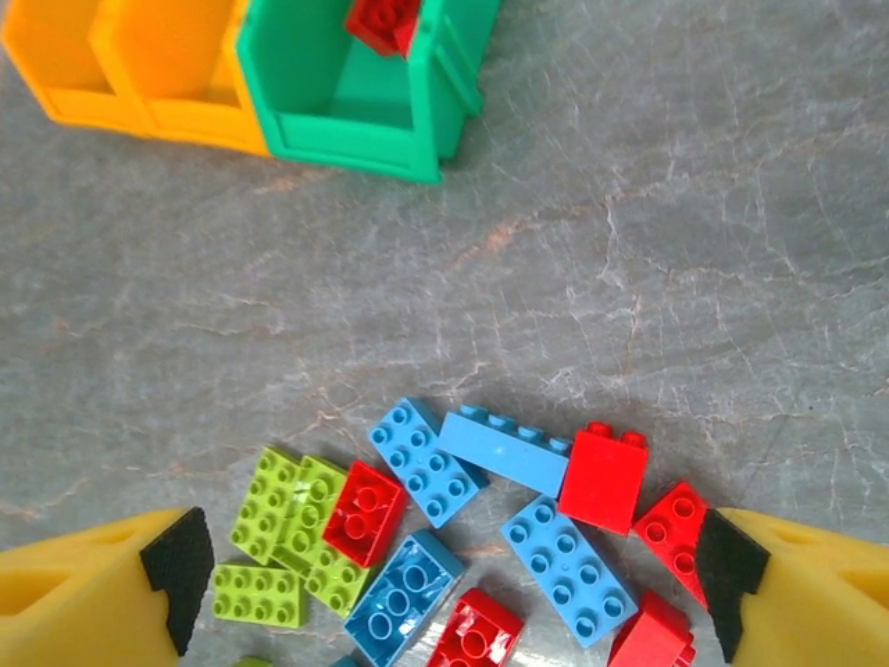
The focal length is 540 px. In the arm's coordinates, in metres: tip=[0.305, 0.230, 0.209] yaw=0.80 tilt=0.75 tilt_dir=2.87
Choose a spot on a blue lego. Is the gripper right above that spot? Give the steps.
Blue lego: pixel (575, 577)
Spot straight below the gripper: (600, 470)
Gap right in the image ≈ -0.016 m
Gap up in the image ≈ -0.049 m
Image right, in the arm's axes = (cos(yaw), sin(yaw)) = (cos(0.80), sin(0.80)) = (0.697, 0.717)
Image up, in the arm's axes = (-sin(yaw), cos(yaw)) = (-0.717, 0.697)
Move = gap right * image right + gap up * image up = -0.016 * (0.697, 0.717) + (-0.049) * (-0.717, 0.697) = (0.024, -0.046) m
New position = tip + move = (0.305, 0.230) + (0.024, -0.046) = (0.329, 0.184) m
Length of the move = sqrt(0.024^2 + (-0.046)^2) = 0.052 m
Lined up (within 0.02 m)? 0.052 >= 0.02, so no
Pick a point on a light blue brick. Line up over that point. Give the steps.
Light blue brick: pixel (489, 441)
Spot straight below the gripper: (600, 470)
Gap right in the image ≈ -0.051 m
Gap up in the image ≈ 0.013 m
Image right, in the arm's axes = (cos(yaw), sin(yaw)) = (cos(0.80), sin(0.80)) = (0.697, 0.717)
Image up, in the arm's axes = (-sin(yaw), cos(yaw)) = (-0.717, 0.697)
Move = gap right * image right + gap up * image up = -0.051 * (0.697, 0.717) + 0.013 * (-0.717, 0.697) = (-0.045, -0.028) m
New position = tip + move = (0.305, 0.230) + (-0.045, -0.028) = (0.260, 0.202) m
Length of the move = sqrt((-0.045)^2 + (-0.028)^2) = 0.053 m
Lined up to begin with (within 0.02 m)? 0.053 >= 0.02, so no
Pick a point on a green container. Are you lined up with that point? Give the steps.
Green container: pixel (341, 104)
Spot straight below the gripper: (600, 470)
Gap right in the image ≈ -0.159 m
Gap up in the image ≈ 0.231 m
Image right, in the arm's axes = (cos(yaw), sin(yaw)) = (cos(0.80), sin(0.80)) = (0.697, 0.717)
Image up, in the arm's axes = (-sin(yaw), cos(yaw)) = (-0.717, 0.697)
Move = gap right * image right + gap up * image up = -0.159 * (0.697, 0.717) + 0.231 * (-0.717, 0.697) = (-0.276, 0.047) m
New position = tip + move = (0.305, 0.230) + (-0.276, 0.047) = (0.029, 0.277) m
Length of the move = sqrt((-0.276)^2 + 0.047^2) = 0.280 m
Lined up (within 0.02 m)? 0.280 >= 0.02, so no
